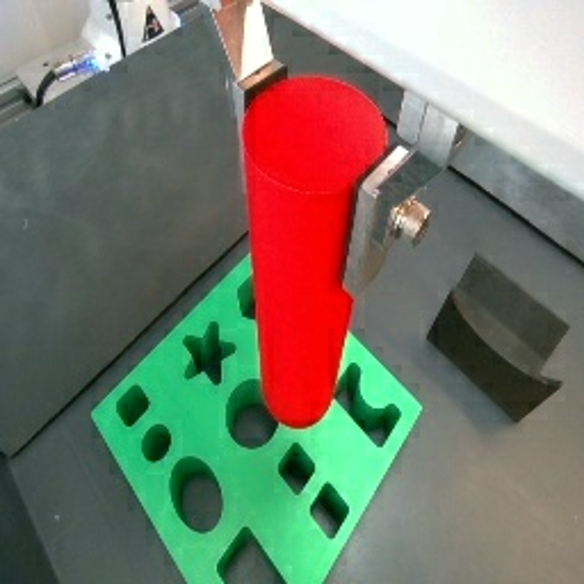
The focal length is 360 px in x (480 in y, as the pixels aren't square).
From where the camera sits, does pixel (108, 290) lie nearer than pixel (90, 550)? -> No
Please determine whether pixel (562, 375) is closer to the camera than the red cylinder at pixel (299, 252). -> No
800 millimetres — is pixel (117, 69) closer than that to the camera? -> Yes
please estimate depth for pixel (507, 92)
Measure in mm. -> 64 millimetres
Measure the straight-line distance from the red cylinder at pixel (299, 252) to pixel (562, 375). Measure in mm. -> 445 millimetres
Pixel (400, 496) closer than 500 millimetres to the lens? -> Yes
